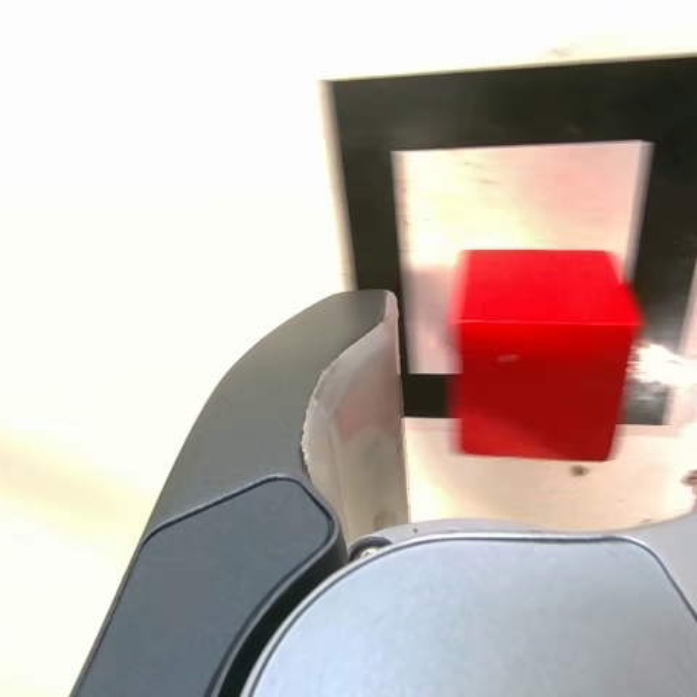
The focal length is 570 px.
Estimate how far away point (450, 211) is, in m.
0.15
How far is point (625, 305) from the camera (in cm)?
12.9
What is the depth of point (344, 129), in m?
0.15
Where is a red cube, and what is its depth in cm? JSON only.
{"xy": [548, 320], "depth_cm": 12.7}
